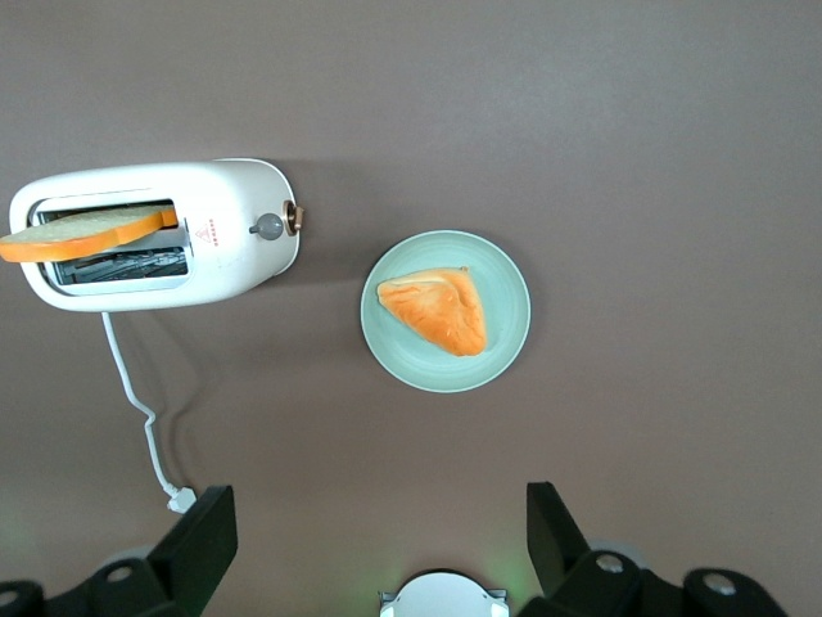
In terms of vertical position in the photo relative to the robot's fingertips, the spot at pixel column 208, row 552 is further down.
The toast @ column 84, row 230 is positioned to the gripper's left.
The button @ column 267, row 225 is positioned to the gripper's left.
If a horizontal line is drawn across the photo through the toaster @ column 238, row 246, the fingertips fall below it.
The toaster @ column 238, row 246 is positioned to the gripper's left.
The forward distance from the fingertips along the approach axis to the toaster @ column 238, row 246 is 28.9 centimetres.
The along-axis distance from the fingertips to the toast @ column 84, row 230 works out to 25.1 centimetres.
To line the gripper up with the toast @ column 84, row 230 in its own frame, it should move 25.9 centimetres to the left and 8.5 centimetres up.
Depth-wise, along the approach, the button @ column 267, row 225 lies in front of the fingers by 29.8 centimetres.
